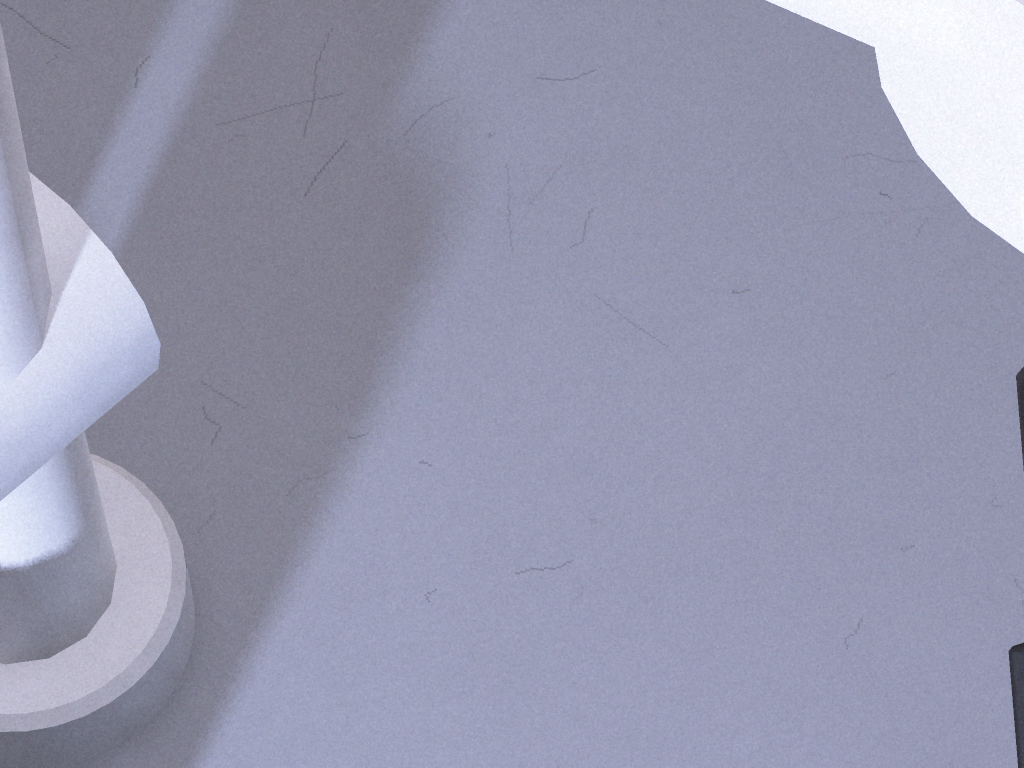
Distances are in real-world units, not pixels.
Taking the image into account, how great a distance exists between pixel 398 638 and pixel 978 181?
44.4 centimetres

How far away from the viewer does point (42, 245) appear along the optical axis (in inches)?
39.40

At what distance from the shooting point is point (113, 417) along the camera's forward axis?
48.40 inches

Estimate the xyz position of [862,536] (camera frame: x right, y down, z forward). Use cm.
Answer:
(11.2, 4.9, 119.7)

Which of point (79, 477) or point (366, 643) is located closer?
point (79, 477)

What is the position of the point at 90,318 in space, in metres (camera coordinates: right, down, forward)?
(-0.116, -0.018, 1.029)

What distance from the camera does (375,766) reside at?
115.8 centimetres

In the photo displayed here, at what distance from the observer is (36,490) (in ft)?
3.50

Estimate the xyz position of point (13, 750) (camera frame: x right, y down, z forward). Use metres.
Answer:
(-0.153, 0.112, 1.144)

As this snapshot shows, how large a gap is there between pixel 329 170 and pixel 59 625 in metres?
0.22

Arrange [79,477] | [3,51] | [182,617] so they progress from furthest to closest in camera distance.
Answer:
[182,617]
[79,477]
[3,51]

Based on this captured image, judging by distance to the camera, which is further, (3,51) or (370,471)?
(370,471)

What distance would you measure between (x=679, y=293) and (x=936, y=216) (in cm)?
9.2

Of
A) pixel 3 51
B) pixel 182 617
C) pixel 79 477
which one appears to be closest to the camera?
pixel 3 51

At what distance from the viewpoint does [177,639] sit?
115.7cm

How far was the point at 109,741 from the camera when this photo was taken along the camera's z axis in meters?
1.16

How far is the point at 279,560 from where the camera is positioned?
3.932 feet

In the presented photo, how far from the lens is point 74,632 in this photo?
1140 millimetres

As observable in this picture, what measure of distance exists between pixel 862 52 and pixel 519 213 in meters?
0.14

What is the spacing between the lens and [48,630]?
3.706 ft

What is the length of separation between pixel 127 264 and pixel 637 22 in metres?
0.20

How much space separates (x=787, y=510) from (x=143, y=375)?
24.4 centimetres

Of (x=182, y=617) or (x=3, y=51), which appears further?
(x=182, y=617)
